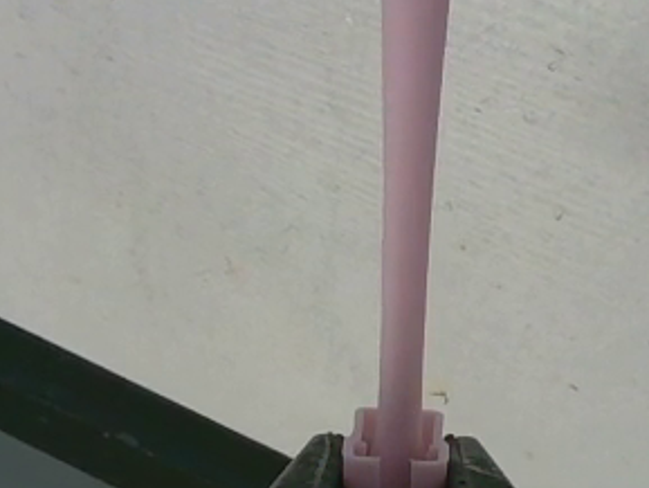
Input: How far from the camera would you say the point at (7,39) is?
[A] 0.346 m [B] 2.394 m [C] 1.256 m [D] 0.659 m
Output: A
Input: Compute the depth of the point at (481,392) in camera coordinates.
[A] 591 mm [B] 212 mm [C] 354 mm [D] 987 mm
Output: C
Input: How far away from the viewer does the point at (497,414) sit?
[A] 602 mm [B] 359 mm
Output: B
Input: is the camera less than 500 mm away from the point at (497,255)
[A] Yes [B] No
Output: A
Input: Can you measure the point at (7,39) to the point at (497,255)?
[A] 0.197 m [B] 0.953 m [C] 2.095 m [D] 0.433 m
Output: A
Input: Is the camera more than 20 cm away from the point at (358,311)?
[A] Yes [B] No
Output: A
